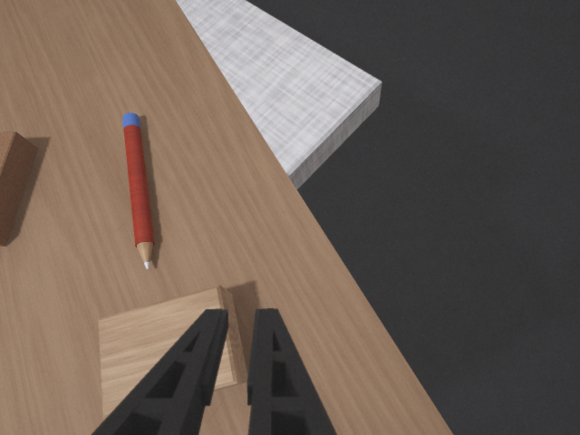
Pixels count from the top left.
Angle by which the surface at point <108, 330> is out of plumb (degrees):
90 degrees
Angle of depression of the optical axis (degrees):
67 degrees
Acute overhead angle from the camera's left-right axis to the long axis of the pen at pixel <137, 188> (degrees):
76 degrees
